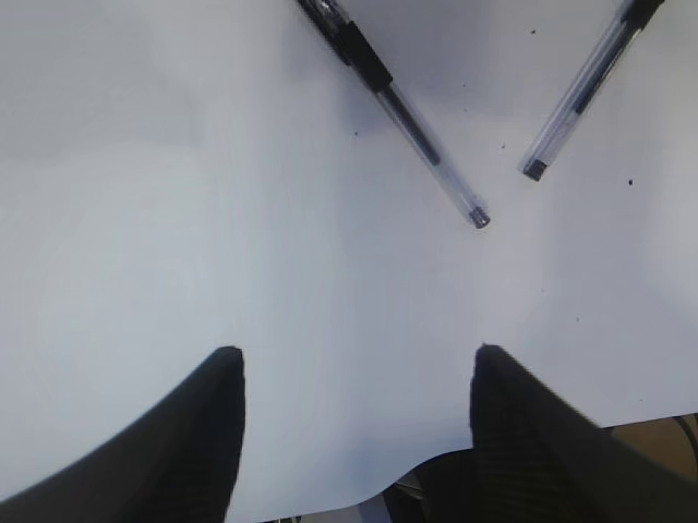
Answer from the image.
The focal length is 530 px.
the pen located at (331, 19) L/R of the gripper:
left
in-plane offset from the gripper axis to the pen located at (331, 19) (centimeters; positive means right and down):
[-1.1, -8.0]
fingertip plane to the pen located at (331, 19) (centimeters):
14.5
